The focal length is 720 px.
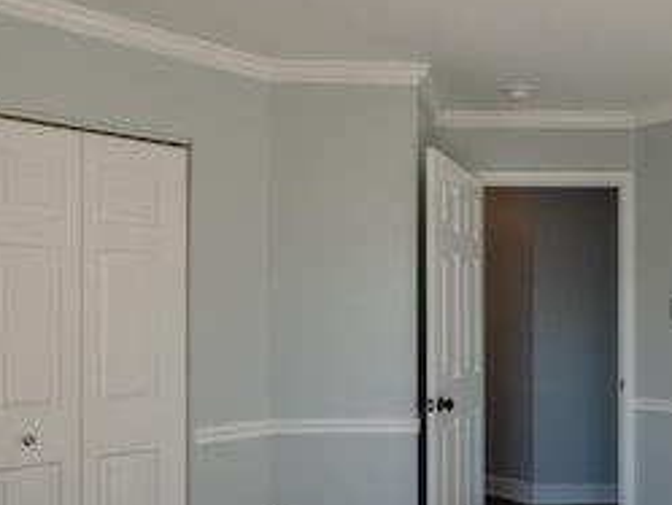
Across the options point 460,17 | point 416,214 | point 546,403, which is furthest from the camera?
point 546,403

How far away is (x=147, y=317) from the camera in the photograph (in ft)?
10.3

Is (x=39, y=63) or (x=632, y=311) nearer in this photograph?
(x=39, y=63)

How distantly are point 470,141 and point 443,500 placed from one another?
193 cm

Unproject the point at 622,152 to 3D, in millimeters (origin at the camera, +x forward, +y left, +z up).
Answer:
(3790, -1579, 567)

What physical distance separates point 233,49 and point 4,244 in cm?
117

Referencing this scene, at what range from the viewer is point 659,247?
3613 millimetres

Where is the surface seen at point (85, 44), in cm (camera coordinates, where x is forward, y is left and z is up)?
(312, 85, 74)

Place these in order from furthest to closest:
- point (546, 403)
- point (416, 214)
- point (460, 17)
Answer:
point (546, 403), point (416, 214), point (460, 17)

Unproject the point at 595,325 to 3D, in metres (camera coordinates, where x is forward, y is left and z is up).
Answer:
(4.93, -1.88, -0.52)

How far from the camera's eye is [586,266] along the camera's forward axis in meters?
5.01

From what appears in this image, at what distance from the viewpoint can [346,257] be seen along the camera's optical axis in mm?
3334

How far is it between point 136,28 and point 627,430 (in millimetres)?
2963

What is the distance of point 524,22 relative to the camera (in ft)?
9.04

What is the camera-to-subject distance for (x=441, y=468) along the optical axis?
3182 millimetres

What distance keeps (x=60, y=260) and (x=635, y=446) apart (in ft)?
9.32

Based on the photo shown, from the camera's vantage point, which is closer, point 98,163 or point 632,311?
point 98,163

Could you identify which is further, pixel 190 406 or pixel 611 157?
pixel 611 157

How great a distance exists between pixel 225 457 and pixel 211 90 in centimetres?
154

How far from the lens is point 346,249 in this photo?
3.34 metres

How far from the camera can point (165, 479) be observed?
3106 mm

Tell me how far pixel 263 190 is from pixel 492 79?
1166 millimetres

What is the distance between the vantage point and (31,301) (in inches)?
116
